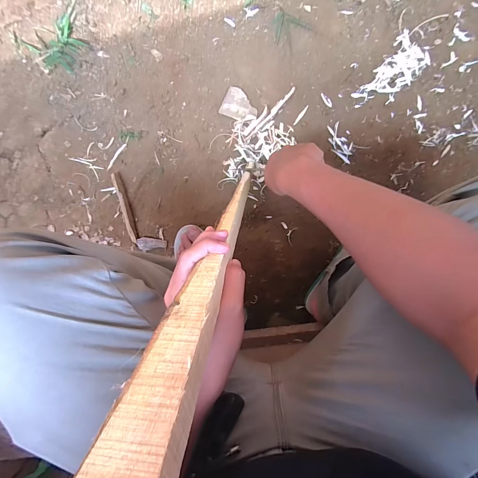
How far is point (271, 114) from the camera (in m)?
0.593
